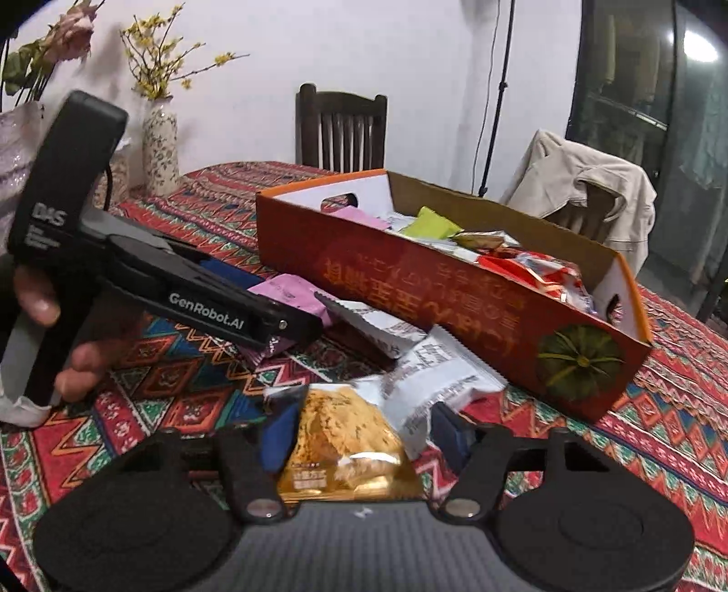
* **farther object (the surface at (440, 140) | the surface at (155, 339)):** The surface at (440, 140).
* **real distance the surface at (211, 74) to the surface at (440, 140):** 126.2 cm.
* **the surface at (280, 177) distance to camera:** 63.0 cm.
* **the surface at (211, 74) z distance from camera:** 54.9 cm.
* **measured depth of the surface at (237, 374):** 19.3 cm.
